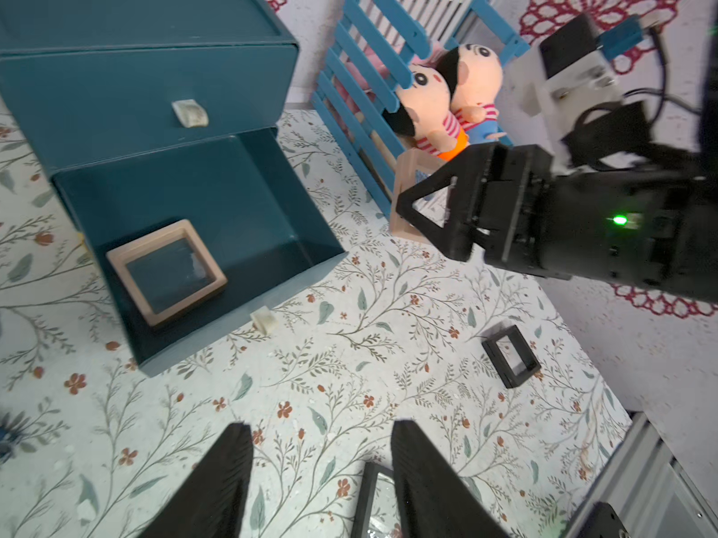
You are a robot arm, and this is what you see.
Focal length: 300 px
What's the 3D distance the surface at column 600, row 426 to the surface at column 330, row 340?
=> Roughly 49 centimeters.
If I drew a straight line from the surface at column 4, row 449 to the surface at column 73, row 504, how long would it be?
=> Just about 7 centimeters.
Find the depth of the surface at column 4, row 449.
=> That's 21 centimeters.
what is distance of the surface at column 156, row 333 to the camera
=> 23 centimeters.
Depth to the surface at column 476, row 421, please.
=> 44 centimeters, roughly.
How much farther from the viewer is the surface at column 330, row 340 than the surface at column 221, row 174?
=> About 7 centimeters.
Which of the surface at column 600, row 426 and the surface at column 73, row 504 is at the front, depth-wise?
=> The nearer one is the surface at column 73, row 504.
